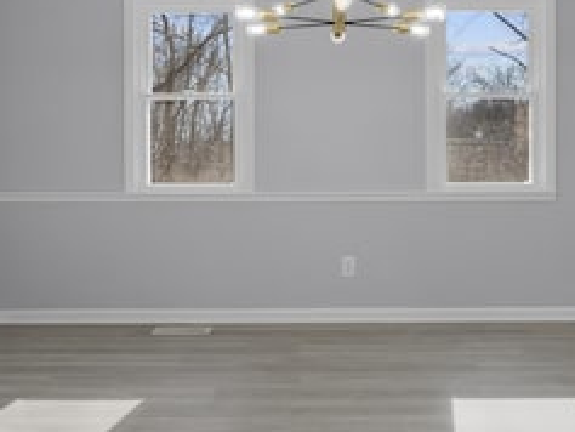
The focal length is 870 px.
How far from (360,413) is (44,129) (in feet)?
10.4

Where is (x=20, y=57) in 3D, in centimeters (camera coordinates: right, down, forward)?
(-179, -108, 585)

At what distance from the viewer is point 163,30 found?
233 inches

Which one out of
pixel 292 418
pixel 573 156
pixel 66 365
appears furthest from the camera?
pixel 573 156

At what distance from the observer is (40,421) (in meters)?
3.89

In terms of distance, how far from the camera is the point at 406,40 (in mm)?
5695

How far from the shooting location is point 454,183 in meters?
5.85

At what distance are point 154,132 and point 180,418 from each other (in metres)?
2.58

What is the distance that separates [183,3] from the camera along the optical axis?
5811mm

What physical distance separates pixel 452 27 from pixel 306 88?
1084mm

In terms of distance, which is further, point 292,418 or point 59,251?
point 59,251

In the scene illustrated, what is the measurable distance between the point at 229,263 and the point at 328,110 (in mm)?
1231

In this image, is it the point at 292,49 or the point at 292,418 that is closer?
the point at 292,418

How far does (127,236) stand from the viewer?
5916 mm

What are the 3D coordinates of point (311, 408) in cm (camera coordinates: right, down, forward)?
(12, 87, 399)

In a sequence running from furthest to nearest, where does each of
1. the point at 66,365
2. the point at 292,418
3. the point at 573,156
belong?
the point at 573,156 > the point at 66,365 > the point at 292,418

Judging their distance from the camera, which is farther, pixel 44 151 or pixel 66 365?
pixel 44 151

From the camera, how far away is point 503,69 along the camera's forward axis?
5.81 metres

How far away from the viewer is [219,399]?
164 inches

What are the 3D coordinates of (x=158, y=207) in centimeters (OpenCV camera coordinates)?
(-86, -7, 590)

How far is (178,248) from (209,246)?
213 mm

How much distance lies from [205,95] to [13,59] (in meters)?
1.30

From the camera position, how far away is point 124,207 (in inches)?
233
